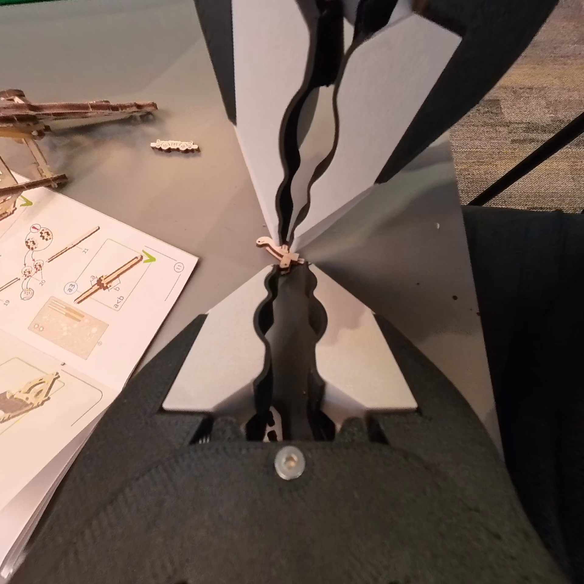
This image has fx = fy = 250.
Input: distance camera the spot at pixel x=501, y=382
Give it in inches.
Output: 5.7 in
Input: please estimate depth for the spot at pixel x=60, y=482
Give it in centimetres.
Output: 13.2 cm
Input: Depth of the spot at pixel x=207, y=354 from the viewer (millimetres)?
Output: 78 mm
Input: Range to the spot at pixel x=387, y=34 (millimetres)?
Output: 64 mm
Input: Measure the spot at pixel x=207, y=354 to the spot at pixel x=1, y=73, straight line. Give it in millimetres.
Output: 288 mm
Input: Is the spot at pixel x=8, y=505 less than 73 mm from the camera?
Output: no
